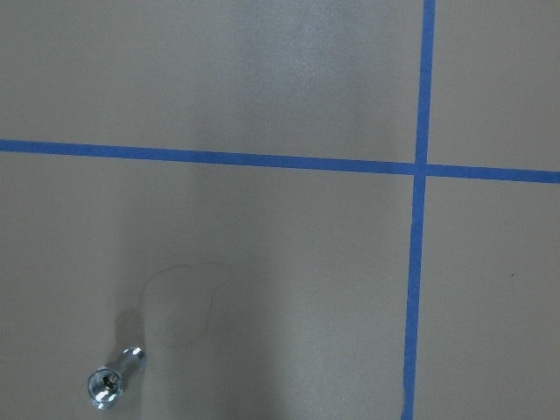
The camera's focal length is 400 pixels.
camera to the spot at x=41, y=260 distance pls I'd estimate 35 cm.
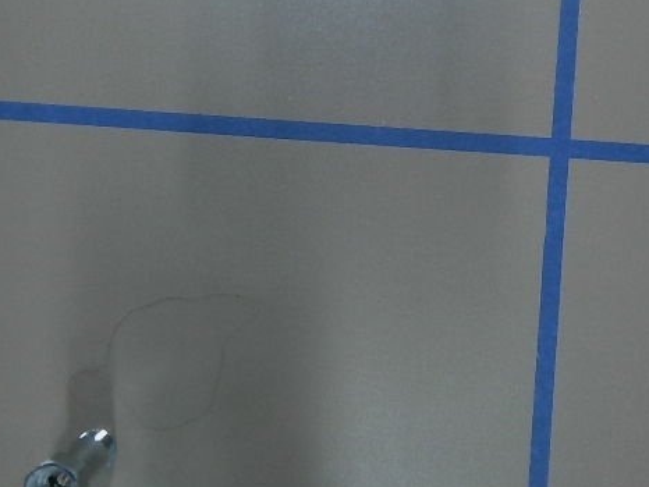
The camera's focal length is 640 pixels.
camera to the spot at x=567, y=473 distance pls I'd estimate 34 cm.
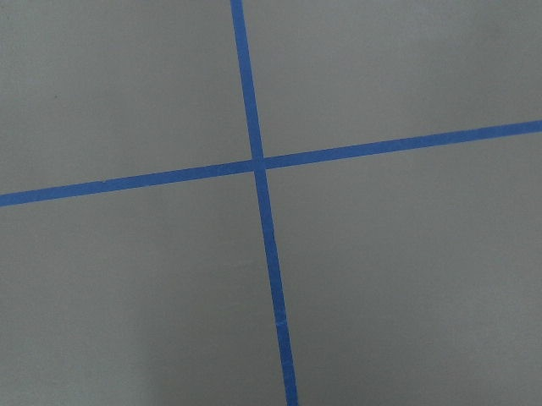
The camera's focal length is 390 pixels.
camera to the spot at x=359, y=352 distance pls I'd estimate 34 cm.
